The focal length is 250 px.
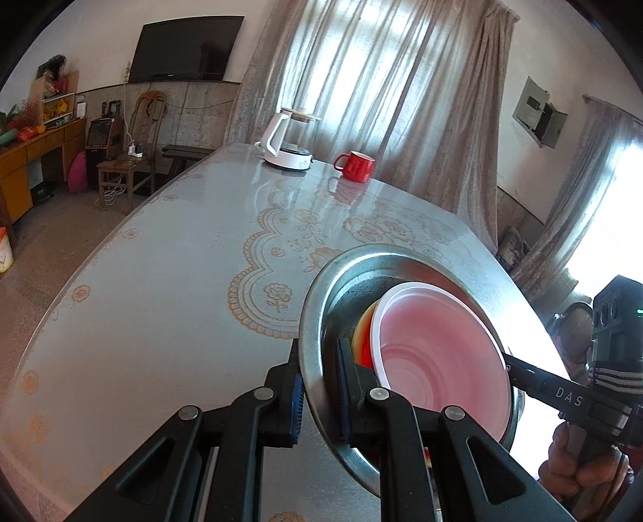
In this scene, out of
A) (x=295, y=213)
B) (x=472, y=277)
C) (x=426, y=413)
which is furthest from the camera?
(x=472, y=277)

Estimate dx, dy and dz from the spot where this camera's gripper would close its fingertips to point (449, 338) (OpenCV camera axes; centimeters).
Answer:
(9.6, 0.8, 3.0)

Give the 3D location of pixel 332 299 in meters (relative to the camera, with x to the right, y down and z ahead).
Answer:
(0.007, 0.011, 0.136)

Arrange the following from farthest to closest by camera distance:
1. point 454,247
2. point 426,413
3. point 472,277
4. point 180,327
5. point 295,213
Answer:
point 454,247
point 472,277
point 295,213
point 180,327
point 426,413

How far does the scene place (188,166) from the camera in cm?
161.2

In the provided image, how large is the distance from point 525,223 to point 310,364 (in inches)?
128.52

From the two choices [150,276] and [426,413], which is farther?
[150,276]

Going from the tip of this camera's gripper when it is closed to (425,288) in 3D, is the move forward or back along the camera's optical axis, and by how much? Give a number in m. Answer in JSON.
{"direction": "forward", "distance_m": 0.023}

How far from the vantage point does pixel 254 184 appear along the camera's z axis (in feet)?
1.608

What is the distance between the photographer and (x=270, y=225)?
1.253ft

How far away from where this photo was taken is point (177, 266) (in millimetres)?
256

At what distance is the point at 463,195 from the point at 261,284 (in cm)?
194.0

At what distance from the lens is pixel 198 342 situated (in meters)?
0.200

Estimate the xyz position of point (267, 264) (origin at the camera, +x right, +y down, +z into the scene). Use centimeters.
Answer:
(-6.6, -2.0, 31.1)

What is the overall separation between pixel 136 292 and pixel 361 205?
1.708ft

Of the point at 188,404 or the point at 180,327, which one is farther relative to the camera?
the point at 180,327

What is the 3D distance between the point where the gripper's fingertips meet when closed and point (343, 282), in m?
0.040

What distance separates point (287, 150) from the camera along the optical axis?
586mm

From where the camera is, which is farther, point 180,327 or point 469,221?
point 469,221

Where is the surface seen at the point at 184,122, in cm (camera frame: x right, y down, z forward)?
(-113.1, -132.4, 151.9)

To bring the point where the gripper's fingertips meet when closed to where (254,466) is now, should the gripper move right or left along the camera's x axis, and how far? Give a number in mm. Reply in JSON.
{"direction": "left", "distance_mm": 16}

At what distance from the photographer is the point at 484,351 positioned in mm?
143

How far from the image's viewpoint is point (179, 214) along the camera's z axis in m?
0.329

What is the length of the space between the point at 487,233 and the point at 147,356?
2.378 m

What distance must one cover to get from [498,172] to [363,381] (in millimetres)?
2795

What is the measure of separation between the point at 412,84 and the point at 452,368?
1.994m

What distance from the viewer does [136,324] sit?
0.184 metres
